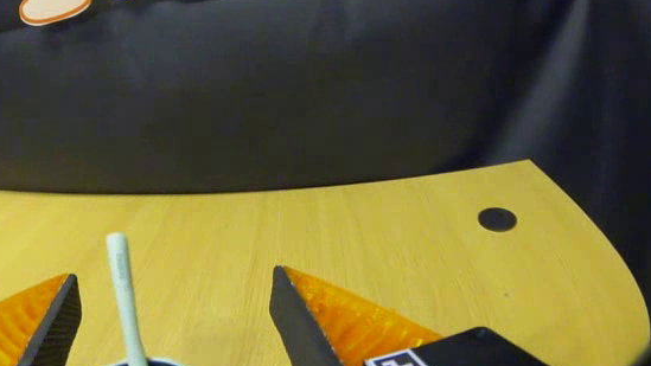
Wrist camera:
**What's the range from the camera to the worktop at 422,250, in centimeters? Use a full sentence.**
Measured from the camera, the worktop at 422,250 is 42.1 cm away.

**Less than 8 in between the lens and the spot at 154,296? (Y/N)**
N

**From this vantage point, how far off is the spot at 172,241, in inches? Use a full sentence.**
The depth of the spot at 172,241 is 17.8 in.

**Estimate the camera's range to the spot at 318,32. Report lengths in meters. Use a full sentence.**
The spot at 318,32 appears at a camera distance of 0.468 m.

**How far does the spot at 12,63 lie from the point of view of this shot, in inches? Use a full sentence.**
The spot at 12,63 sits 15.2 in from the camera.

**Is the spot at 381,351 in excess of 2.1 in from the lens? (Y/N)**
Y

